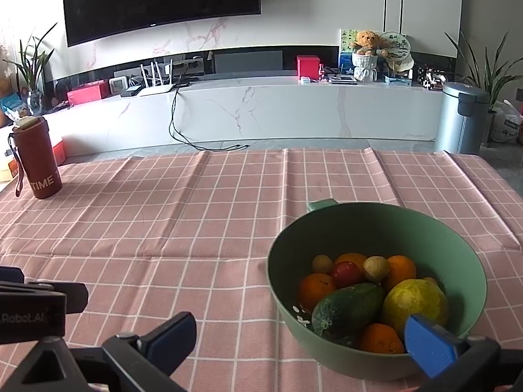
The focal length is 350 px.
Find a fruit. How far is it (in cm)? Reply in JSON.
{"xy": [316, 286], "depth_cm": 32.3}
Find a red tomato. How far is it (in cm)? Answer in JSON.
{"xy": [346, 274], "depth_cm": 31.9}
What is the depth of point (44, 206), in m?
0.521
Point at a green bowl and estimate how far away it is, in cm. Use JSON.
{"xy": [336, 228], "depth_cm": 36.2}
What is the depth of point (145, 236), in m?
0.444
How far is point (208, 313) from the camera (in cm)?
34.1
